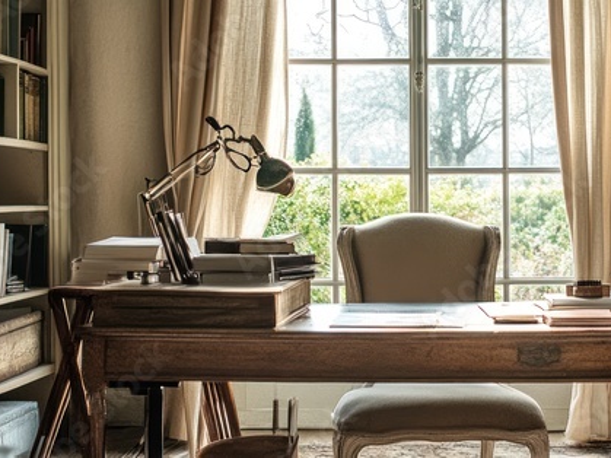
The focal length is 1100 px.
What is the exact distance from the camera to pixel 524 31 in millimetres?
4587

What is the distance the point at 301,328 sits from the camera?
8.43ft

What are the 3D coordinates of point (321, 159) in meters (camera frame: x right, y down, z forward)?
(0.07, -0.30, 4.70)

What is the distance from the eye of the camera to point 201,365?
8.45ft

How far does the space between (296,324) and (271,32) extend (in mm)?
2107

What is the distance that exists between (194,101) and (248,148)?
0.94 ft

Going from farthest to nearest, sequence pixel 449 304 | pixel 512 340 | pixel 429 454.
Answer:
pixel 429 454 > pixel 449 304 > pixel 512 340

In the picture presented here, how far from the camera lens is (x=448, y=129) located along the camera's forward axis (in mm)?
4643

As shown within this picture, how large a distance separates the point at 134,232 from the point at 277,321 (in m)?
2.21

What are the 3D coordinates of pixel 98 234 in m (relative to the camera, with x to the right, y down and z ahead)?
(-0.86, 0.02, 4.70)

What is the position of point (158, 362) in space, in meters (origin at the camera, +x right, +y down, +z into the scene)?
(-0.34, 0.31, 2.58)

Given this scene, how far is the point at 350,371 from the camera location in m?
2.55

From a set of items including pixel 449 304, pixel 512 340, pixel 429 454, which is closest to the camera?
pixel 512 340

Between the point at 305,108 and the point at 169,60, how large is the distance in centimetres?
60

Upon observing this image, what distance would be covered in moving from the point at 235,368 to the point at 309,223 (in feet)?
7.16

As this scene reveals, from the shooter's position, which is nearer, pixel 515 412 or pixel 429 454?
pixel 515 412

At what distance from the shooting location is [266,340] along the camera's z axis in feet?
8.37

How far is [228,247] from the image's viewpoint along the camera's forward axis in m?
2.88

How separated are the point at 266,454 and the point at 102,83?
247cm

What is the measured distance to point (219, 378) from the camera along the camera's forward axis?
257cm

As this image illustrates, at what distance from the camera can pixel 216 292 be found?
2.57 metres

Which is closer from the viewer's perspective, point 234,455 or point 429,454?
point 234,455

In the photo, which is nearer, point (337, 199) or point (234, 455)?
point (234, 455)
